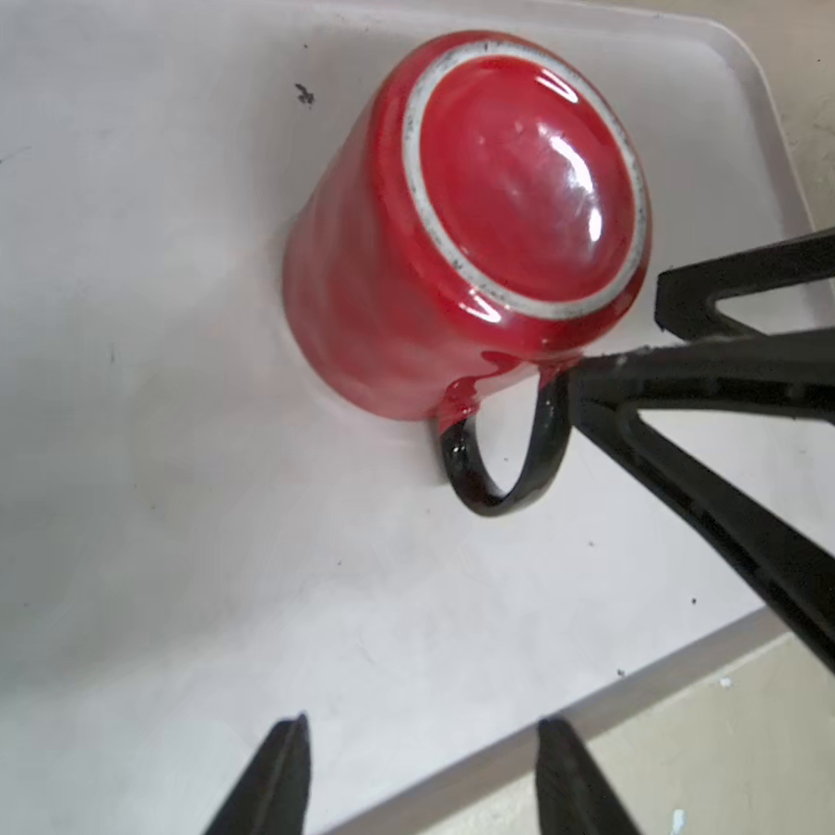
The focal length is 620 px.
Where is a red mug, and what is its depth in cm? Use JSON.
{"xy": [469, 241], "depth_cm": 13.5}
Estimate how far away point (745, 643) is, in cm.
24.1
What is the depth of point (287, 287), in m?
0.189
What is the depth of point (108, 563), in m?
0.163
